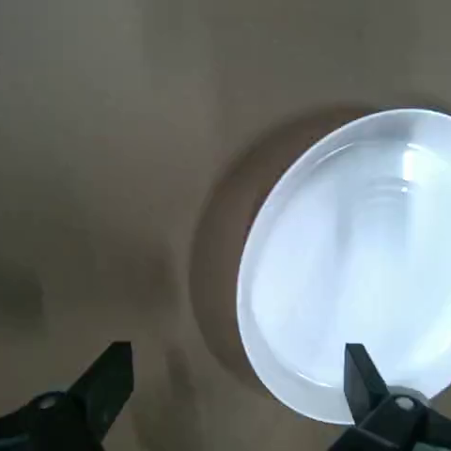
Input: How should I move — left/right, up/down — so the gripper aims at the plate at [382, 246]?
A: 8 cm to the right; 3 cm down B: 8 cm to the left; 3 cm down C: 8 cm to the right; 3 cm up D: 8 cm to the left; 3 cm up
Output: C
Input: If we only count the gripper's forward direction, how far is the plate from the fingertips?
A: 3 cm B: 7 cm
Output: B
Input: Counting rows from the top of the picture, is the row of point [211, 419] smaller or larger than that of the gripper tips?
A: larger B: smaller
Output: A
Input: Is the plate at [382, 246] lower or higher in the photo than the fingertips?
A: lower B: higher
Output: B
